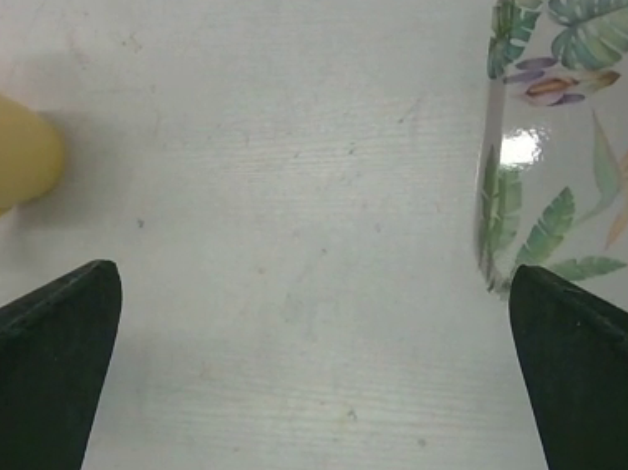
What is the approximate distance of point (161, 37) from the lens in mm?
447

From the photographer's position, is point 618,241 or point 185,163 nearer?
point 618,241

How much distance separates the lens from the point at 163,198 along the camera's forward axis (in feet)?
1.465

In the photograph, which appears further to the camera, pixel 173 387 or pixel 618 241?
pixel 173 387

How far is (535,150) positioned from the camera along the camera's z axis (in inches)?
14.77

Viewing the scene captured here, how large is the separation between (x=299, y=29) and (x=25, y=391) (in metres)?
0.356

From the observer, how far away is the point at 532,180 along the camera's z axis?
376 mm

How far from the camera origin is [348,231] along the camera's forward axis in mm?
411

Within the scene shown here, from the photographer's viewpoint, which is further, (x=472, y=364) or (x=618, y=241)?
(x=472, y=364)

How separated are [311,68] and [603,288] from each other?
22.1 cm

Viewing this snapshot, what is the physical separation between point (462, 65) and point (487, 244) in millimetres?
110

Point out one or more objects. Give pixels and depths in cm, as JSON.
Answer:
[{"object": "leaf-print tray", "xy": [580, 12], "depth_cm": 36.6}]

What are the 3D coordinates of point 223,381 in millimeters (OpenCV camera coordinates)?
(-59, 95, 434)

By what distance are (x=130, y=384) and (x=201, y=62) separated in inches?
8.83

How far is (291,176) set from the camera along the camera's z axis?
1.383 feet

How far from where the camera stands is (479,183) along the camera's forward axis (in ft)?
1.270

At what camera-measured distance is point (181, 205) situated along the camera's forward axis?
443 mm

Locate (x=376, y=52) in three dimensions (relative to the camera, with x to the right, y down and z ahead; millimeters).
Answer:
(39, -115, 406)
